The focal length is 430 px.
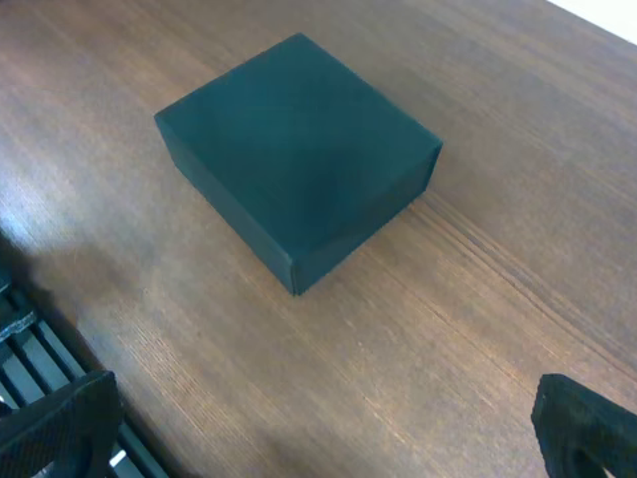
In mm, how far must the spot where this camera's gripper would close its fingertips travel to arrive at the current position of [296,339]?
308

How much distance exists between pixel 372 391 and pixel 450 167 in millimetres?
259

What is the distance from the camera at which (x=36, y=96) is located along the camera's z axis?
0.539 meters

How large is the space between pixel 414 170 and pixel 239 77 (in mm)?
197

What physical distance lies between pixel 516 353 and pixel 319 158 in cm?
25.3

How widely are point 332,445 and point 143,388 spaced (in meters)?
0.171

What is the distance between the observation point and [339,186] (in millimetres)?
372

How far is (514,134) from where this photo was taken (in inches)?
19.78

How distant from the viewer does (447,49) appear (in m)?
0.570

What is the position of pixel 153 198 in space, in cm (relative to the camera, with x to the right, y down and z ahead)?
(-17.8, -4.4, 46.8)

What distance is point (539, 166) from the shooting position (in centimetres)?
48.2

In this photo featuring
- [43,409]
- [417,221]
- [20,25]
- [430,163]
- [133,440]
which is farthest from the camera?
[20,25]

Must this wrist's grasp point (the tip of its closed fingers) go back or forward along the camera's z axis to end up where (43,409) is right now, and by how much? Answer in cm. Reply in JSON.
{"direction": "back", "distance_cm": 2.1}

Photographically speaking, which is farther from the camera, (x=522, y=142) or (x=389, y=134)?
(x=522, y=142)

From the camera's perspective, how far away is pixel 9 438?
0.065 meters

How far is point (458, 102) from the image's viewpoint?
526 mm

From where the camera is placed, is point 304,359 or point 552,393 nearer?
point 552,393

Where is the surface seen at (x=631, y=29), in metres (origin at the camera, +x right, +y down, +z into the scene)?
(0.424, -0.284, 0.569)

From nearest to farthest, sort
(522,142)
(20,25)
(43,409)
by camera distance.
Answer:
(43,409) < (522,142) < (20,25)

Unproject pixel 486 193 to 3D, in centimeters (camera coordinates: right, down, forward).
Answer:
(18.4, -5.0, 46.6)

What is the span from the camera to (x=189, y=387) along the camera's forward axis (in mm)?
379

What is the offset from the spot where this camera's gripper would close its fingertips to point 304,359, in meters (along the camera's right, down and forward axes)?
(-0.014, 0.074, 0.294)

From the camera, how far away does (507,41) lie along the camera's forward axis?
1.890 feet

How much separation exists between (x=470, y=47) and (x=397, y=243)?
320 mm

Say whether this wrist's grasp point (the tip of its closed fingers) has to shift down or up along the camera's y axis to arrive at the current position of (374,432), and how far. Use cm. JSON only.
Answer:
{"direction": "down", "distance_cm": 12.8}

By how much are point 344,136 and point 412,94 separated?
185mm

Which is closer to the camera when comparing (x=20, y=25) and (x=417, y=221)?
(x=417, y=221)
